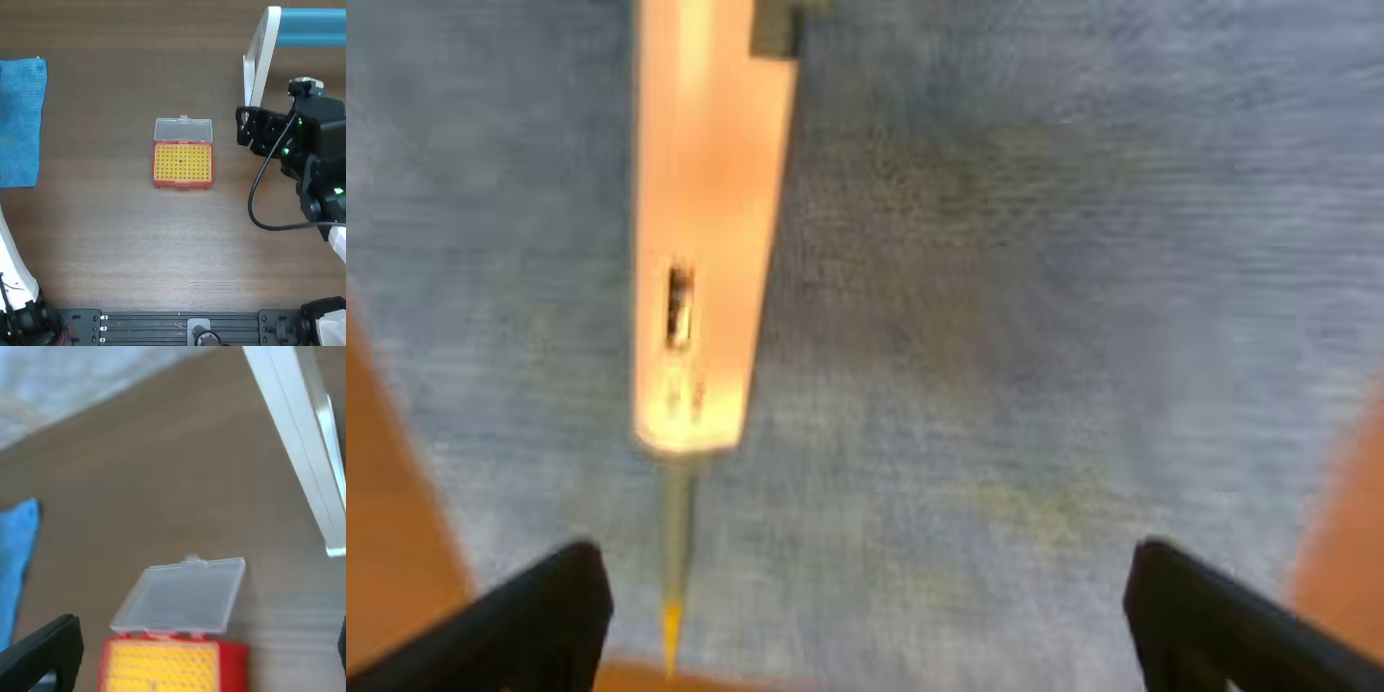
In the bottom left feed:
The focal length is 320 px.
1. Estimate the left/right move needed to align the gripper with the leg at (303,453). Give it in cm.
5.3 centimeters right
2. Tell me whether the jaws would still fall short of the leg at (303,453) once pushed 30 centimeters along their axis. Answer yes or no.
no
